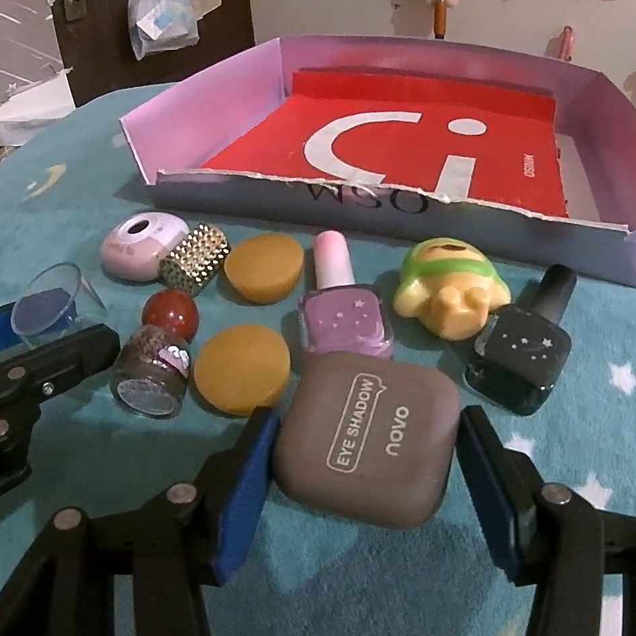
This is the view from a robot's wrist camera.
(1) From the camera, how far is the brown compact at pixel (363, 449) (metres)?
Solution: 0.101
(2) When you look at this picture and think about how far things are from the camera, which would you say is nearer, the black bottle at pixel (519, 355) or the box at pixel (623, 186)?
Solution: black bottle
(3) Planning a pinch grasp on the brown compact at pixel (363, 449): how wide is it (metres)?
Solution: 0.046
(4) Straight-line distance, the black bottle at pixel (519, 355) to the brown compact at pixel (363, 449) (metres)?
Solution: 0.072
(5) If I'm looking through this camera, how far away is the purple bottle at pixel (341, 316) (metres)?
Solution: 0.157
(6) Based on this photo, what's the distance between the purple bottle at pixel (341, 316) and the box at pixel (623, 186) (metres)?
Solution: 0.213
